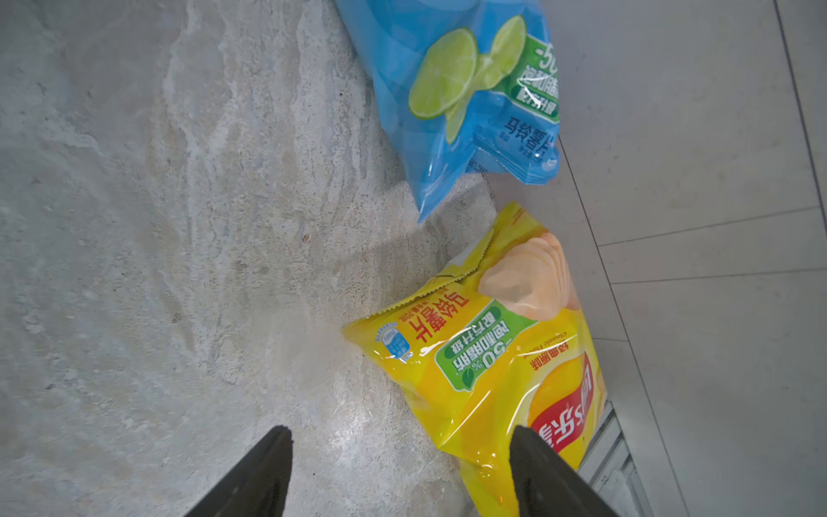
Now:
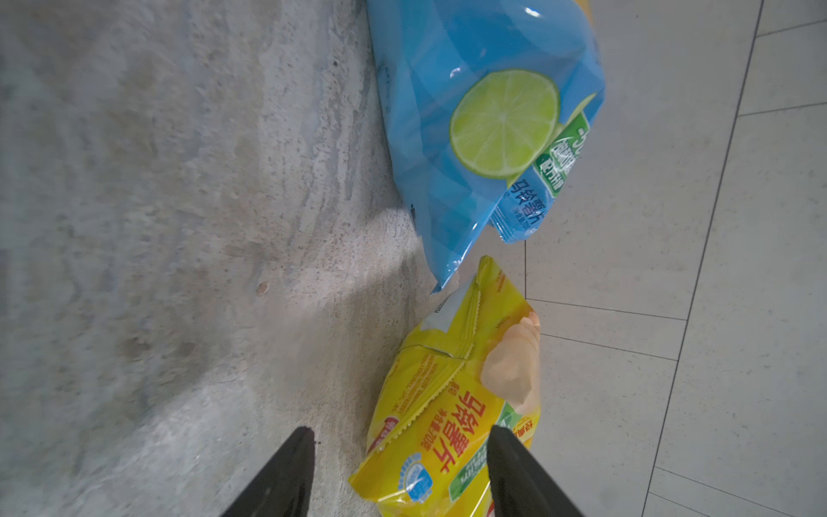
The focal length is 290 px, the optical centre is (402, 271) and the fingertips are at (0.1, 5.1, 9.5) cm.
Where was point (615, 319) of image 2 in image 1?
[714, 237]
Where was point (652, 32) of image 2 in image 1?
out of view
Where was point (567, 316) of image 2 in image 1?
[651, 252]
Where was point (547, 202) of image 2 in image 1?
[546, 129]
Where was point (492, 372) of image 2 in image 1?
[489, 282]
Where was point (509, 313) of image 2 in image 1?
[518, 237]
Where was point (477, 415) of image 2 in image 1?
[458, 306]
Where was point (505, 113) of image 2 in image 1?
[439, 68]
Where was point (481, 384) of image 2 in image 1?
[476, 291]
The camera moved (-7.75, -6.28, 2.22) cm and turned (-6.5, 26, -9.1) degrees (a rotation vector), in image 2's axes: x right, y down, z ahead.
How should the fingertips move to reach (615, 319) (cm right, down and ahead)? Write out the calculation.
Match in image 1: (714, 237)
Lens distortion: small
Without the rotation = (714, 237) rotated by (6.5, -26, 9.1) degrees = (519, 245)
Parallax in x = 519 - 615 = -96 px
Pixels from centre = 519 - 402 = 117 px
Depth = (focal length × move right - pixels from centre × move ahead) / parallax = (290 × (-7.75) - 117 × 2.22) / (-96) = (-2247.5 - 259.74) / (-96) = -2507.24 / (-96) = 26.1 cm
Right of the camera ≈ 19.2 cm
Down from the camera ≈ 4.0 cm
From the fingertips = (right, down, depth) - fingertips = (19.2, 4.0, 26.1) - (0.1, 5.1, 9.5) = (19.1, -1.1, 16.6) cm
If I closed now, would that point be between the fingertips? no
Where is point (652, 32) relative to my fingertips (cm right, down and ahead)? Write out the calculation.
Match in image 1: out of view, so can't triangulate
Estimated depth ≈ 18.0 cm
Right of the camera ≈ 15.5 cm
Down from the camera ≈ -13.9 cm
From the fingertips = (right, down, depth) - fingertips = (15.5, -13.9, 18.0) - (0.1, 5.1, 9.5) = (15.4, -19.0, 8.5) cm
If I closed now, would that point be between the fingertips? no
